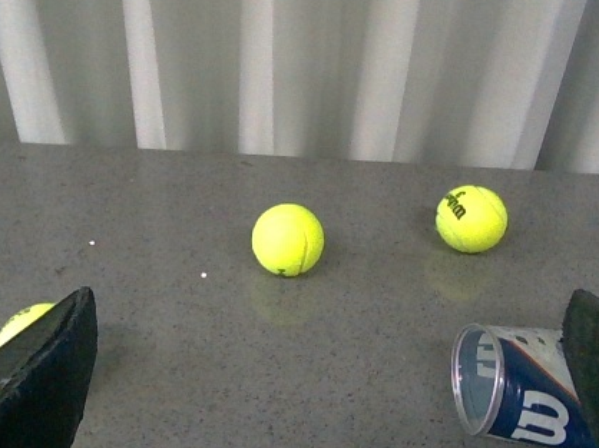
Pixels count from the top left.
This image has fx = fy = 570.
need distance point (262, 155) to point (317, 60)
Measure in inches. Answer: The distance is about 5.7 inches.
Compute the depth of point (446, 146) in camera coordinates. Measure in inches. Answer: Roughly 29.5 inches from the viewpoint.
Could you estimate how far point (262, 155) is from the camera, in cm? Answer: 75.0 centimetres or so.
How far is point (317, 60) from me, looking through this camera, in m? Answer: Close to 0.677 metres.
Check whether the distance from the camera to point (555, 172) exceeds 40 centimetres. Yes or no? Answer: Yes.
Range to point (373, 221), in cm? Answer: Roughly 64.2 centimetres from the viewpoint.
